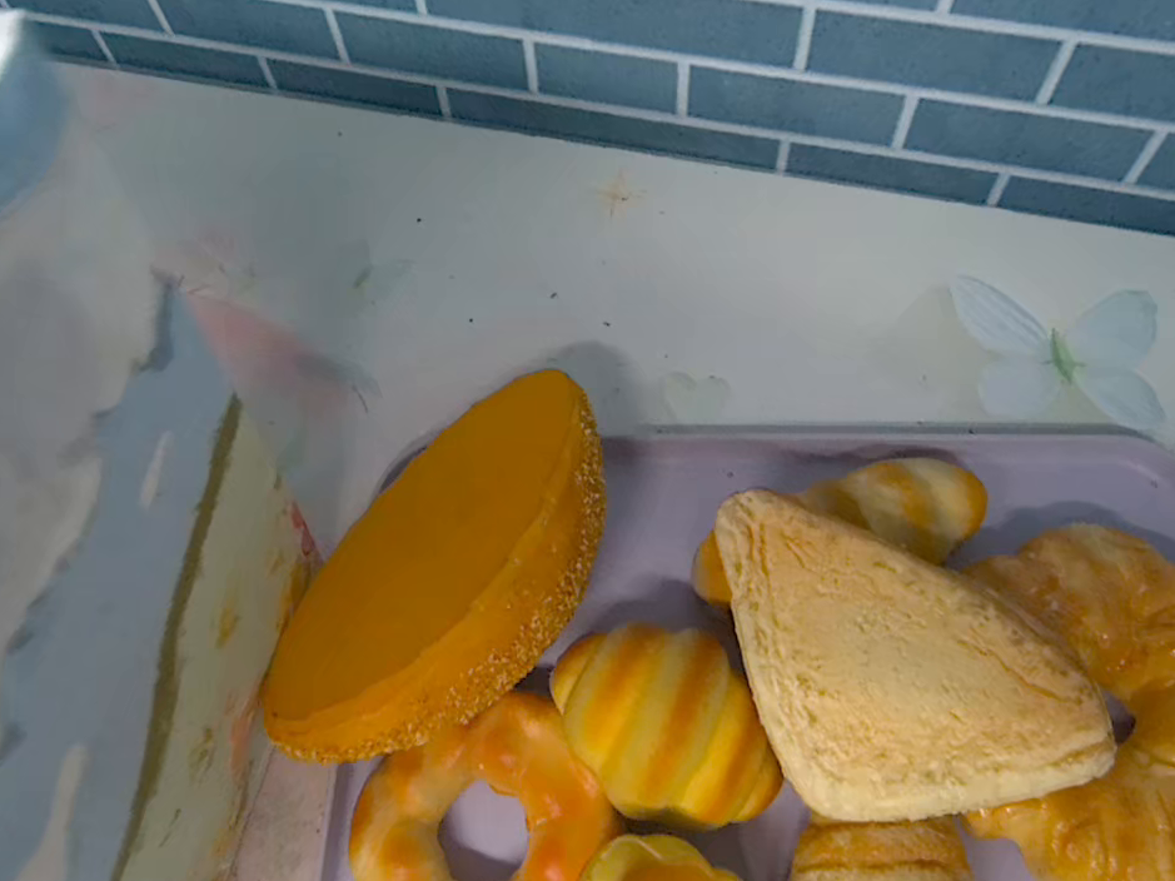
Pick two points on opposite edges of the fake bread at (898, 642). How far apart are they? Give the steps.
Physical size ≈ 9.5 cm
Opposite edges: (750, 684), (1016, 610)
Size in pixels = √((1016 − 750)² + (684 − 610)²) = 276 px
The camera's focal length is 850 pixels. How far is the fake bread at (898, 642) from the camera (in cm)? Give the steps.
Distance = focal length × physical size ÷ size in pixels = 850 × 9.5 ÷ 276 = 29.3 cm
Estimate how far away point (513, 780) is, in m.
0.330
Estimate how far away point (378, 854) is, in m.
0.316
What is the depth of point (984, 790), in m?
0.283
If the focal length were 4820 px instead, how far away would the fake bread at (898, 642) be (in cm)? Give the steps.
Distance = focal length × physical size ÷ size in pixels = 4820 × 9.5 ÷ 276 = 165.9 cm
